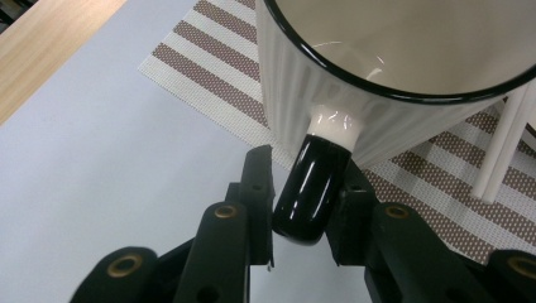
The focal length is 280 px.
Input: Rotate the picture 90 degrees clockwise: which edge, bottom or top, is the mug now closer to?
Output: Bottom
Input: A gripper starting at the camera moves straight at a fixed speed. Which of the mug or the black handle takes less time to reach?
Output: The black handle
Input: To find the mug in a copy of this photo rotated 180 degrees, should you look on the left or right?
Output: Left
